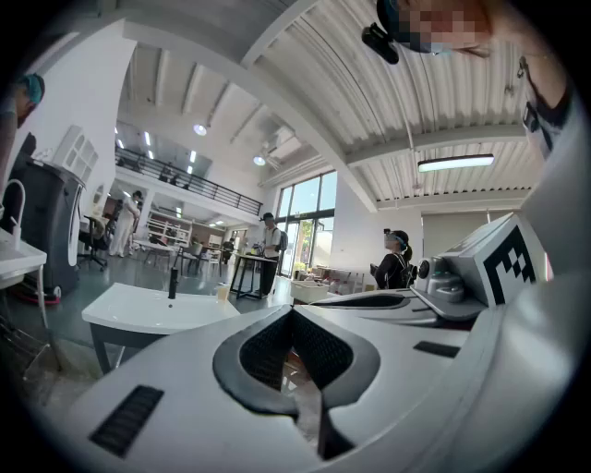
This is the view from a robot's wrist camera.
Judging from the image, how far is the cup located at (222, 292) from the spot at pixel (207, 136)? 766 centimeters
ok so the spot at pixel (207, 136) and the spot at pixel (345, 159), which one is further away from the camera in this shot The spot at pixel (207, 136)
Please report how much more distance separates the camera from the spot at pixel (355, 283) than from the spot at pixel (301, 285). 173 centimeters
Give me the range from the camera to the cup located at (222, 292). 78 centimeters
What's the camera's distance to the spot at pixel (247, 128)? 508 centimeters
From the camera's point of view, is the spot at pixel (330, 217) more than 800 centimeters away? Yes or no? No
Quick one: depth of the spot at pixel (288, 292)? 334 centimeters
